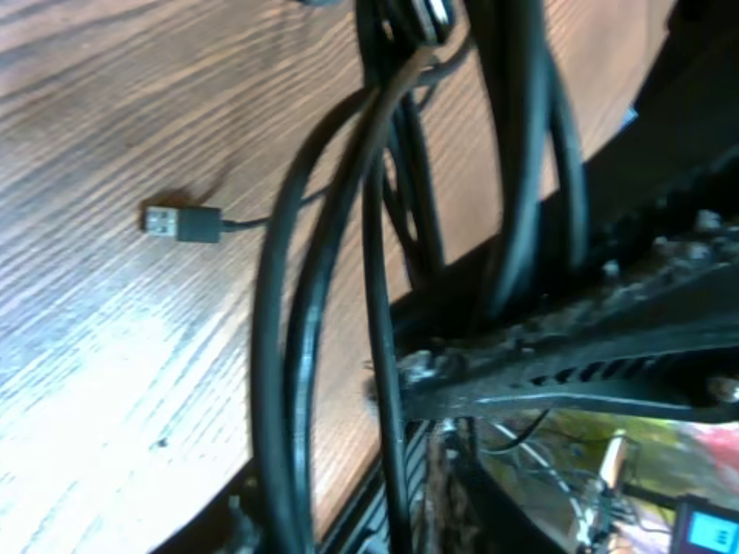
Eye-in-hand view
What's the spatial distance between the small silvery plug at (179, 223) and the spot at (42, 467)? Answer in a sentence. The small silvery plug at (179, 223) and the spot at (42, 467) are 10.9 centimeters apart.
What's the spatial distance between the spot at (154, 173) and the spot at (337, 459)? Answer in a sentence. The spot at (154, 173) and the spot at (337, 459) are 22.8 centimeters apart.
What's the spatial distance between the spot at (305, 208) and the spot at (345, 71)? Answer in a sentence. The spot at (305, 208) and the spot at (345, 71) are 7.9 centimeters apart.
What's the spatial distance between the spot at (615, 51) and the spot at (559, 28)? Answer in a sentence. The spot at (615, 51) and the spot at (559, 28) are 18.3 centimeters apart.
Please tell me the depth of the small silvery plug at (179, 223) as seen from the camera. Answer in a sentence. In this image, the depth of the small silvery plug at (179, 223) is roughly 21.2 centimeters.
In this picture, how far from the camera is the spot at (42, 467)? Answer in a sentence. As far as I can tell, the spot at (42, 467) is 19.4 centimeters from the camera.
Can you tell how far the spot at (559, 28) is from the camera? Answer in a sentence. From the lens, the spot at (559, 28) is about 47.1 centimeters away.
